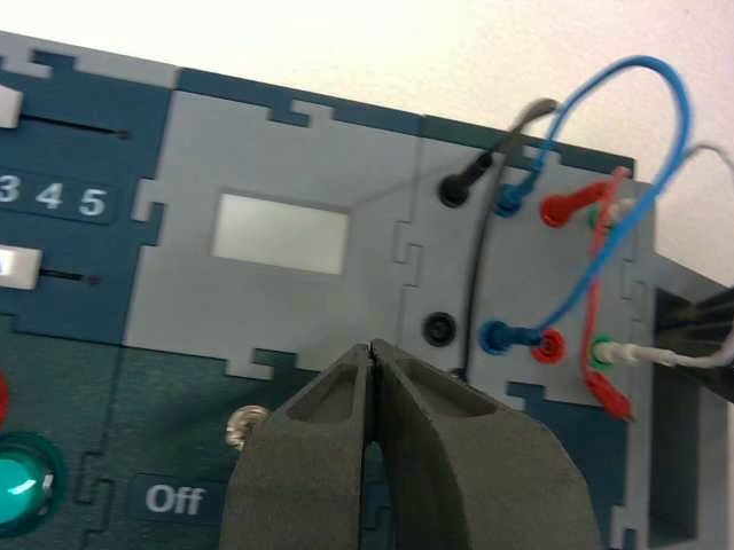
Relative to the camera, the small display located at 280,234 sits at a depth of 183 millimetres.
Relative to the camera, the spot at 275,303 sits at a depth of 179 millimetres.
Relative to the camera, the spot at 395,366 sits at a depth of 116 millimetres.
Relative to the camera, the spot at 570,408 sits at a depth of 197 millimetres.
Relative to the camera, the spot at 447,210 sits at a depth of 198 millimetres.
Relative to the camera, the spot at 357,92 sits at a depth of 279 millimetres.
